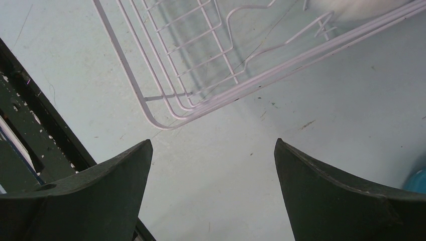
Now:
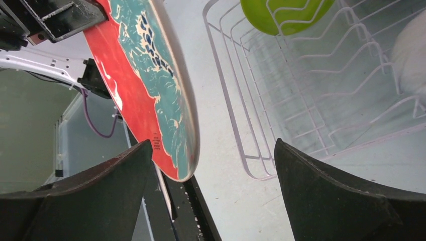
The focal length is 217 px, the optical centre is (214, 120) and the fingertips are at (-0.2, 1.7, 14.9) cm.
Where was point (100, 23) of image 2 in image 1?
out of view
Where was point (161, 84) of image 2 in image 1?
out of view
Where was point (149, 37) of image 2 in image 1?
out of view
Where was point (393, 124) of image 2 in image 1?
[297, 44]
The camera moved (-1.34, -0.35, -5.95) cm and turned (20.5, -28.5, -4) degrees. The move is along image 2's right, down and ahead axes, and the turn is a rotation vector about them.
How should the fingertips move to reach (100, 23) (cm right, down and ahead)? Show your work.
Same point in image 1: out of view, so can't triangulate
Estimated depth ≈ 21.6 cm
Right of the camera ≈ -11.5 cm
Down from the camera ≈ -9.7 cm
From the fingertips = (right, down, depth) - fingertips = (-11.5, -9.7, 21.6) - (-0.2, 1.7, 14.9) = (-11.3, -11.4, 6.7) cm
Between the fingers? no
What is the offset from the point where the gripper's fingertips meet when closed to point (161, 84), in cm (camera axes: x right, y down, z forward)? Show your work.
Same point in image 1: out of view, so can't triangulate
Estimated depth ≈ 17.5 cm
Right of the camera = (x - centre x) * depth / focal length = (161 - 214) * 17.5 / 217 = -4.3 cm
Down from the camera = (y - centre y) * depth / focal length = (84 - 120) * 17.5 / 217 = -2.9 cm
From the fingertips = (right, down, depth) - fingertips = (-4.3, -2.9, 17.5) - (-0.2, 1.7, 14.9) = (-4.1, -4.6, 2.6) cm
Between the fingers? no
